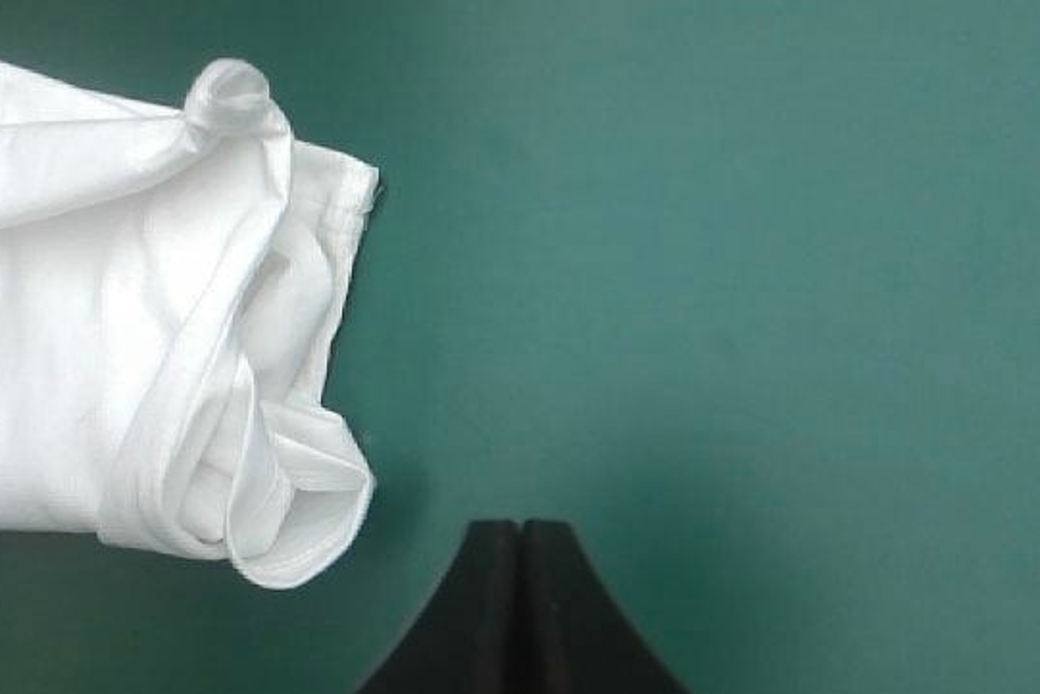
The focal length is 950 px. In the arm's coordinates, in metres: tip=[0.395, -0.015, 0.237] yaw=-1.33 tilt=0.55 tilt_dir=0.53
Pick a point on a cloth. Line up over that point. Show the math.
Cloth: pixel (122, 270)
Where the gripper would land: (602, 541)
Error right in the picture ≈ -0.158 m
Error up in the picture ≈ 0.083 m
Picture right, in the arm's axes = (cos(yaw), sin(yaw)) = (cos(-1.33), sin(-1.33)) = (0.238, -0.971)
Picture up, in the arm's axes = (-sin(yaw), cos(yaw)) = (0.971, 0.238)
Move = error right * picture right + error up * picture up = -0.158 * (0.238, -0.971) + 0.083 * (0.971, 0.238) = (0.043, 0.173) m
Goal = tip + move = (0.395, -0.015) + (0.043, 0.173) = (0.438, 0.158) m
Length of the move = sqrt(0.043^2 + 0.173^2) = 0.178 m
Already lined up (within 0.02 m)? 0.178 >= 0.02, so no
